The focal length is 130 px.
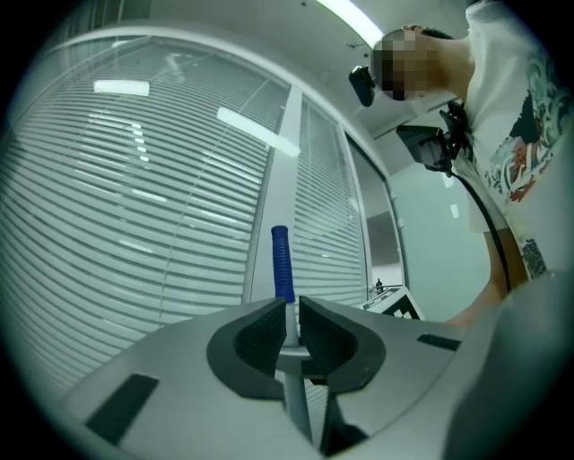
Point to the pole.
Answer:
(282, 270)

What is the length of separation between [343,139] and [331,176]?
22.41 inches

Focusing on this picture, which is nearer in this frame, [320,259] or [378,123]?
[320,259]

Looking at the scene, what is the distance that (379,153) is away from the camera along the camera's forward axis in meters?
1.919

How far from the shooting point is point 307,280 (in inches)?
14.02

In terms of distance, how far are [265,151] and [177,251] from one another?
383 millimetres

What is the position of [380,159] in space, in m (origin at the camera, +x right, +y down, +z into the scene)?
(1.321, -1.030, 1.654)

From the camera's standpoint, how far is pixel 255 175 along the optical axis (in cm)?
35.8

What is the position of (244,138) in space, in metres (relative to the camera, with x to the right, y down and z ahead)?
(-0.150, -0.289, 0.373)

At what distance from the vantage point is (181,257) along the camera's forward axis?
0.210 metres

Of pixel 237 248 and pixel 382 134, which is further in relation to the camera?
pixel 382 134

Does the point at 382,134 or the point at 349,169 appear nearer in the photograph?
the point at 349,169

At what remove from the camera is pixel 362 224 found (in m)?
0.628

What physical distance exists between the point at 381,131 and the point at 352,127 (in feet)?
5.322

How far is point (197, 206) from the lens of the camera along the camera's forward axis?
0.252 m

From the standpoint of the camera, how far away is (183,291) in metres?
0.194

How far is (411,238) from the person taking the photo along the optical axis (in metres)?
1.117

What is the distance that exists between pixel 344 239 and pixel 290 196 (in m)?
0.281
